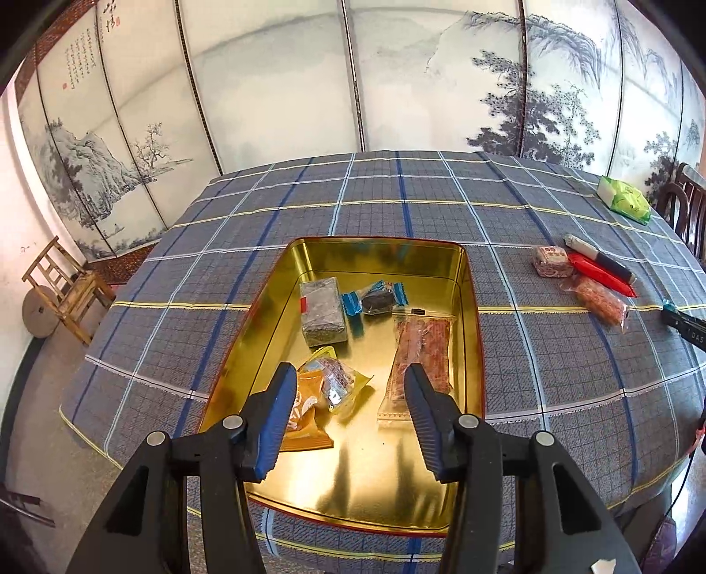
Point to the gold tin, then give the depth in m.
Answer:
(467, 283), 0.216 m

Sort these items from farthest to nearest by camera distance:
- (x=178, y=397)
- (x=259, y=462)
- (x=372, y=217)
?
(x=372, y=217)
(x=178, y=397)
(x=259, y=462)

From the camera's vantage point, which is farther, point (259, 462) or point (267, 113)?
point (267, 113)

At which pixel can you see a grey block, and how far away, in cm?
[321, 311], 22.9 cm

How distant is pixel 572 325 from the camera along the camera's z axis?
0.21 m

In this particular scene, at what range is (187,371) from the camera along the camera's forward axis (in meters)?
0.23

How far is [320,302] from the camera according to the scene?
237 millimetres

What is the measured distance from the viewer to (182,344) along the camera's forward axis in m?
0.26

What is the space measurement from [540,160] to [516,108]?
7.92 inches

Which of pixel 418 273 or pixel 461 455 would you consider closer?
pixel 461 455

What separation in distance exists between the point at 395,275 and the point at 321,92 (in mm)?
652

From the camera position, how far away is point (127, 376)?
233 millimetres

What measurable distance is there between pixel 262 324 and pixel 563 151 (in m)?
1.02

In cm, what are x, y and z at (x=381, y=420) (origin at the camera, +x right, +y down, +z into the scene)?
(2.2, 9.0, 19.0)

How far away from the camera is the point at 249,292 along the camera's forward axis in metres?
0.30

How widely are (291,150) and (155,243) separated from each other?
94.0 cm

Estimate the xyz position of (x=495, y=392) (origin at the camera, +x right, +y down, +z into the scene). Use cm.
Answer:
(11.7, 7.5, 18.8)

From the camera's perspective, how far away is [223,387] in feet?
0.57

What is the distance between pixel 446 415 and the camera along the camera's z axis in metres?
0.08
